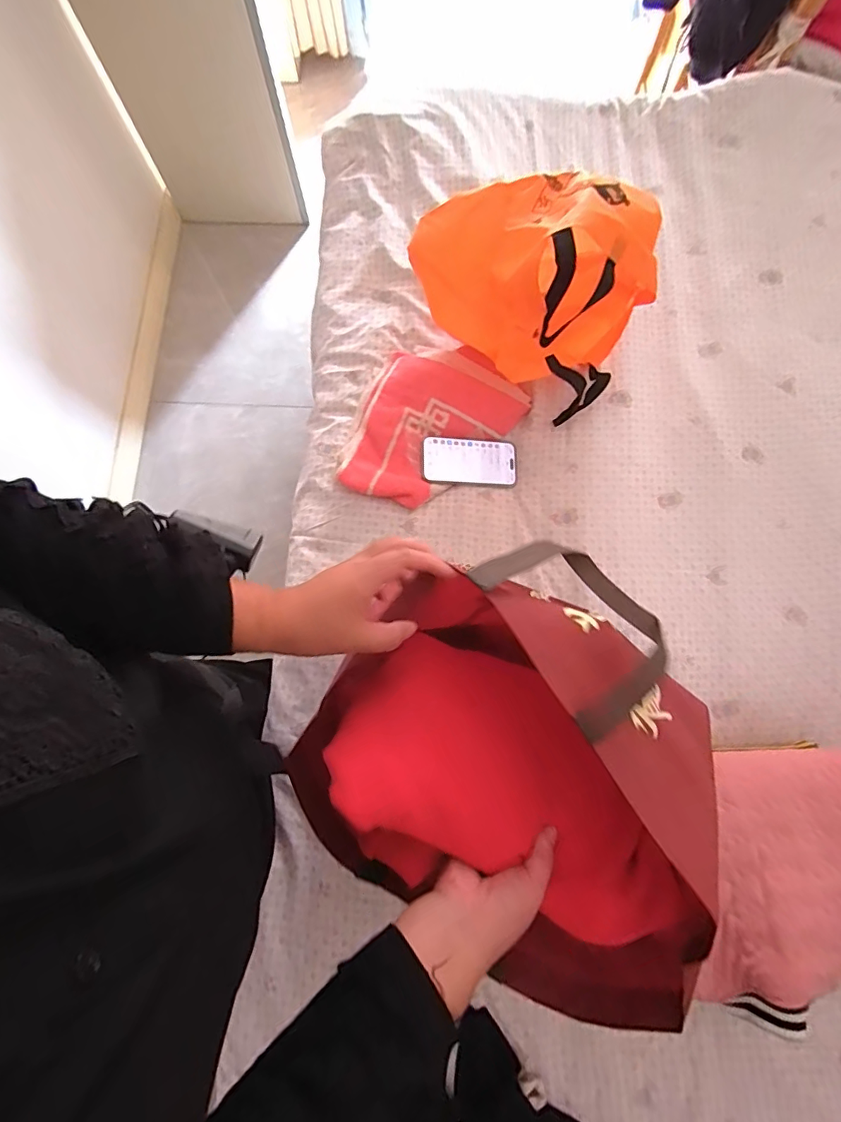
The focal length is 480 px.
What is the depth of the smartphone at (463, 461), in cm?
79.4
